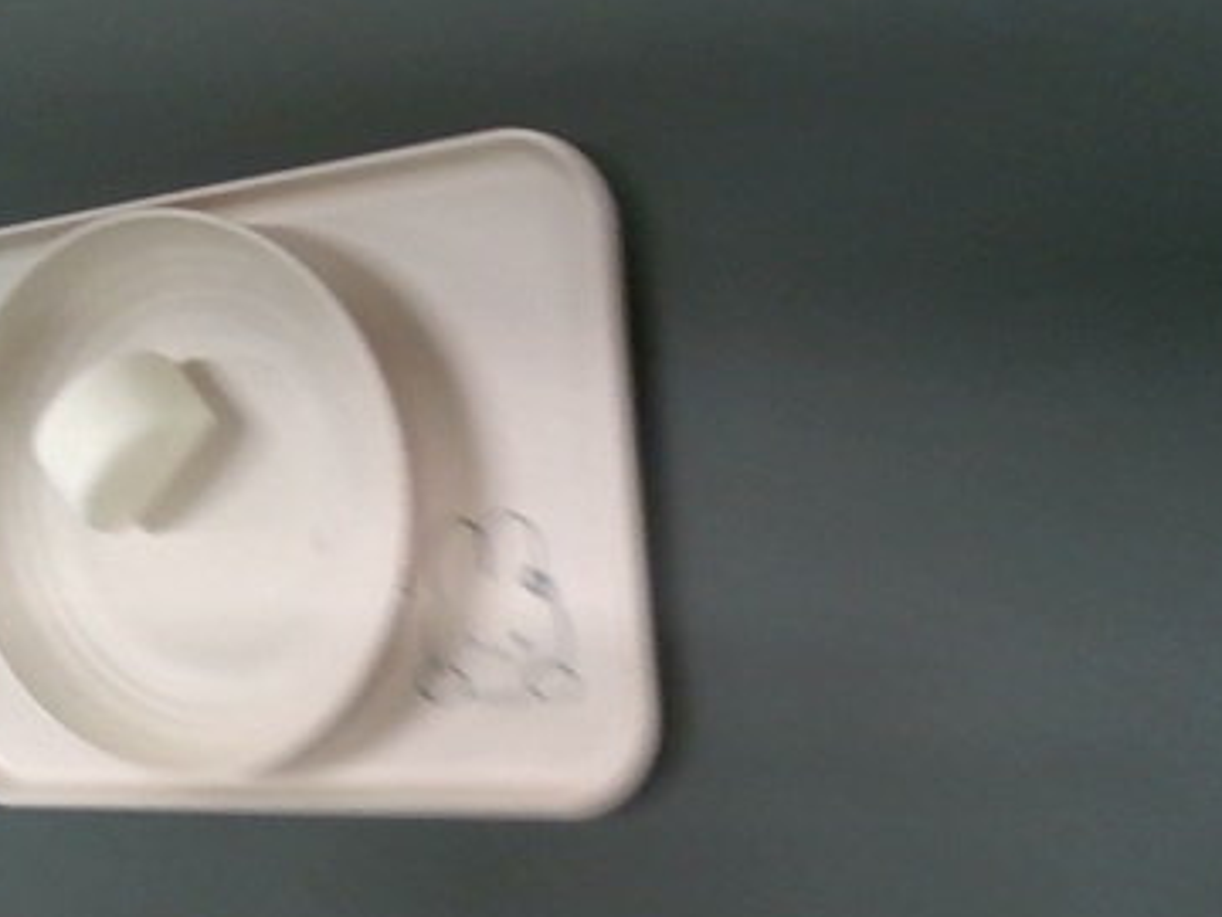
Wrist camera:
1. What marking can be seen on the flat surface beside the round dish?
There is a simple line drawing in dark, thin strokes that looks like a cartoon figure.
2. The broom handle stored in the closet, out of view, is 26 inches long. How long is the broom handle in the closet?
The broom handle is 26 inches long.
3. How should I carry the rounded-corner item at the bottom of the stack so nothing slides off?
Keep it level
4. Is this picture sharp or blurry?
Blurry
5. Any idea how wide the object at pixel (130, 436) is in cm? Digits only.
6.2
